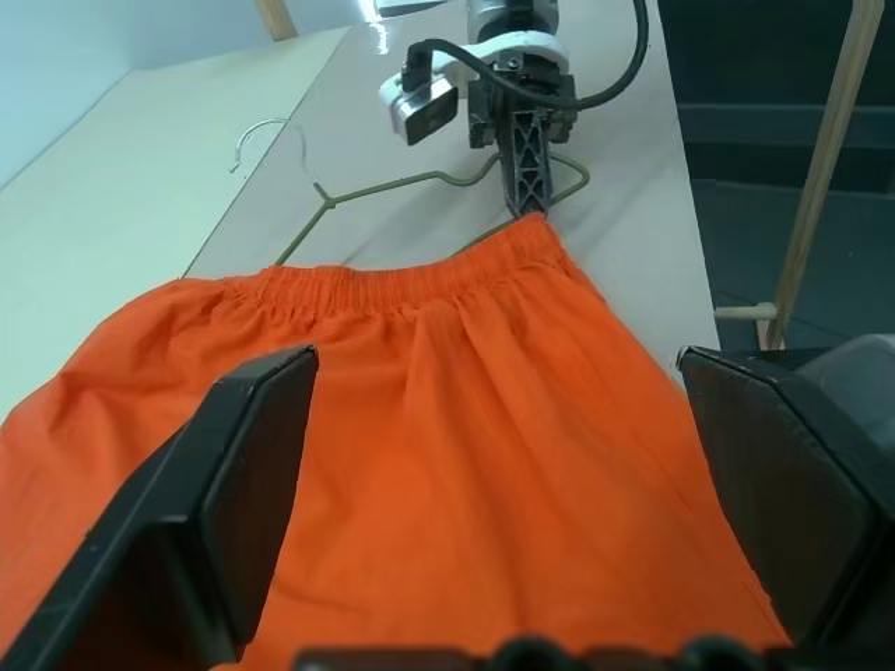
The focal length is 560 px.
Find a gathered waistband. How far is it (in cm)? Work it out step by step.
Position in the image: (526, 243)
Edge pixels: (260, 302), (559, 242)
Size in pixels = sqrt((559 - 260)^2 + (302 - 242)^2) = 305 px
Physical size: about 18.4 cm
Depth = focal length * physical size / size in pixels = 560 * 18.4 / 305 = 33.8 cm
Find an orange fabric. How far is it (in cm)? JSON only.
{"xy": [505, 481], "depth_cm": 24.5}
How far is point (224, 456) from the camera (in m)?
0.066
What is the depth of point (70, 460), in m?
0.305
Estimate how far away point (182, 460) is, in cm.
6.5
